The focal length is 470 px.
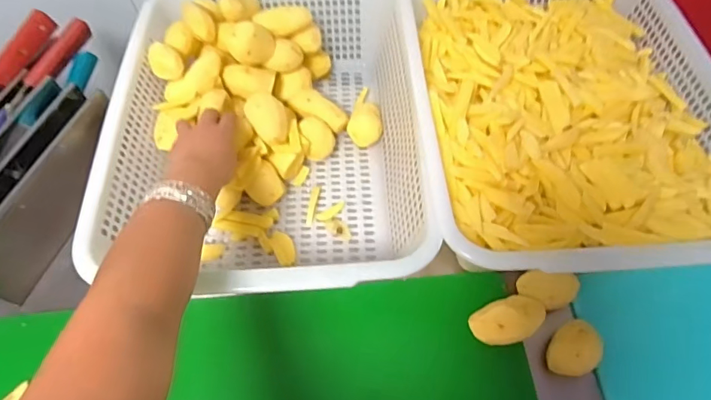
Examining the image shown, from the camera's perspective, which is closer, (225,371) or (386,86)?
(225,371)

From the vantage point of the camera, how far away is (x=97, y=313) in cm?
29.8

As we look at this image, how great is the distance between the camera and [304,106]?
0.67 m

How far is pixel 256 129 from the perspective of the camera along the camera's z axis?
24.03 inches

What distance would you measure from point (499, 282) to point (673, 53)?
378mm

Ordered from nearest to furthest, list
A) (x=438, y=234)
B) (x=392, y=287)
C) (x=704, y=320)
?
(x=438, y=234) < (x=392, y=287) < (x=704, y=320)

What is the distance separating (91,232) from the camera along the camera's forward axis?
0.48 metres

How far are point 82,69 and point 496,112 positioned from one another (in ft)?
1.82

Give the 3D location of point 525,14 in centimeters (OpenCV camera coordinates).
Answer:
(23.9, -26.1, 65.4)

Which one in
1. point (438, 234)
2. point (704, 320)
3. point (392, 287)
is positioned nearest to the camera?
point (438, 234)

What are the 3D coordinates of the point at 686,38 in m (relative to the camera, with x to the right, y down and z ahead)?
(0.416, -0.204, 0.586)

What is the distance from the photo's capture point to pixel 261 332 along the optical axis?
1.811ft

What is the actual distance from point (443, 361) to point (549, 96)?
1.117 feet

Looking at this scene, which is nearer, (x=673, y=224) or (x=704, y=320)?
(x=673, y=224)

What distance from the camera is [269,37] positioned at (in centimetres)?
63.7

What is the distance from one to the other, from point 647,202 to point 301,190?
40.9 centimetres

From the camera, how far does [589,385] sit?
20.39 inches

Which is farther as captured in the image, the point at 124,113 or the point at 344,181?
the point at 344,181

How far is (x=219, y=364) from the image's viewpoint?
1.794 ft

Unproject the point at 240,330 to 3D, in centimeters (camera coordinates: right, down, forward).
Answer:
(-13.7, 15.6, 55.5)

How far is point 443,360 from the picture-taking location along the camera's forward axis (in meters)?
0.52

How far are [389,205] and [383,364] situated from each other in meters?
0.20

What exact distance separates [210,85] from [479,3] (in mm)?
397
